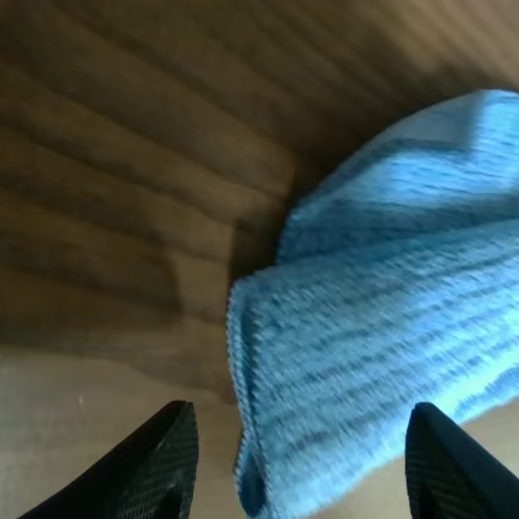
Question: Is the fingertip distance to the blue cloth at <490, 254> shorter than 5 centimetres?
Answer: no

